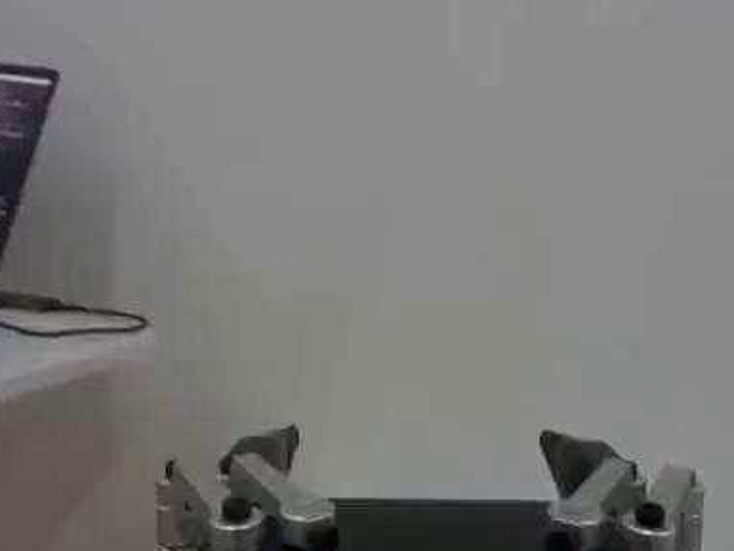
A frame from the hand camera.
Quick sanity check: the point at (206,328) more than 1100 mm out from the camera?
No.
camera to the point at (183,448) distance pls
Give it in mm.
Approximately 775 mm.
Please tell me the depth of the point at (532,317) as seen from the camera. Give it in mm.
Approximately 646 mm.
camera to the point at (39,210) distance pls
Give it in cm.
Approximately 81.7 cm.
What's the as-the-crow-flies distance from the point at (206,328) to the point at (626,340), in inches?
Approximately 18.6 in.
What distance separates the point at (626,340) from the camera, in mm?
Approximately 621 mm.
